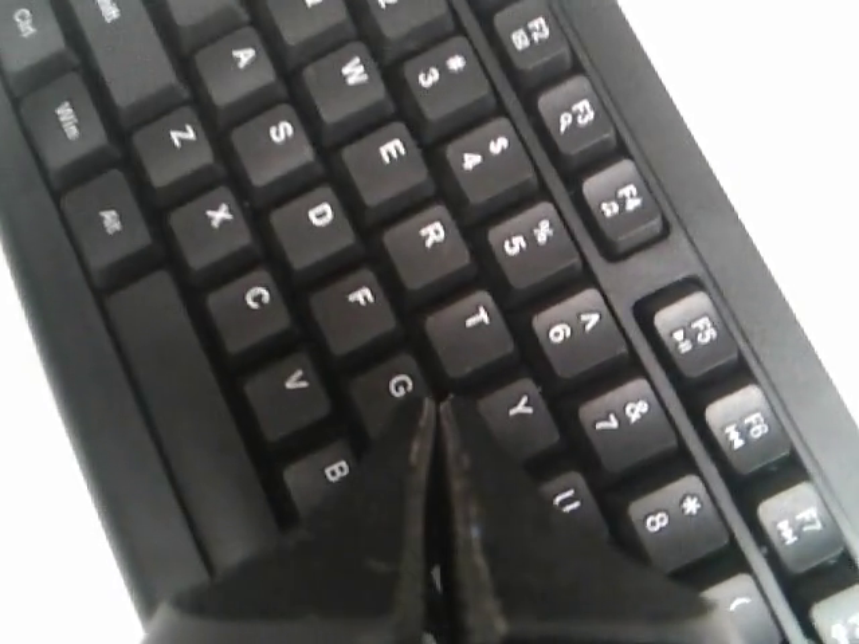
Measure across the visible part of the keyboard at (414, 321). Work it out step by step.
Actual size ≈ 15.5 cm
Endpoints: (32, 321), (793, 321)
Size in pixels = 793 - 32 = 761 px
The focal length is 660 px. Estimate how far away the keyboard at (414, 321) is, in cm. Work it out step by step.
Depth = focal length * actual size / size in pixels = 660 * 15.5 / 761 = 13.4 cm
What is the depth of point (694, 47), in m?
0.155
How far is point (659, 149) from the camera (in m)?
0.132
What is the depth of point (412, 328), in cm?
13.3
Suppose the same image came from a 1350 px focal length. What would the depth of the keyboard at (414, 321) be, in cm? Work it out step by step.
Depth = focal length * actual size / size in pixels = 1350 * 15.5 / 761 = 27.5 cm
